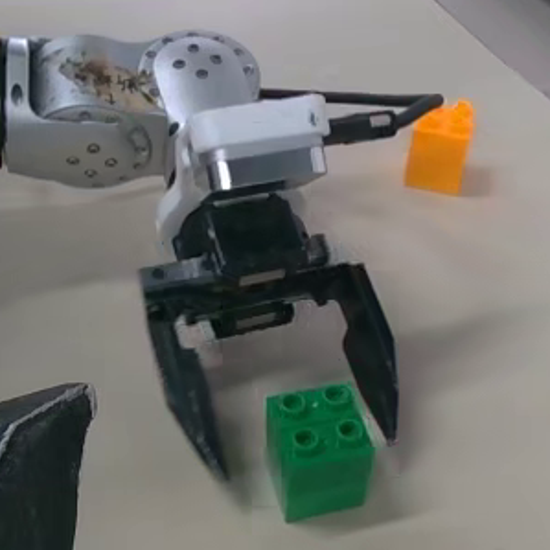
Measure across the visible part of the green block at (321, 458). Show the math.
True size ≈ 4.4 cm
Edge pixels: (308, 391), (331, 510)
Size in the image = sqrt((331 - 308)^2 + (510 - 391)^2) = 121 px
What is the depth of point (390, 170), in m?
0.41
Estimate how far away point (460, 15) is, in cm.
55.7
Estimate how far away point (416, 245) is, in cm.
36.8
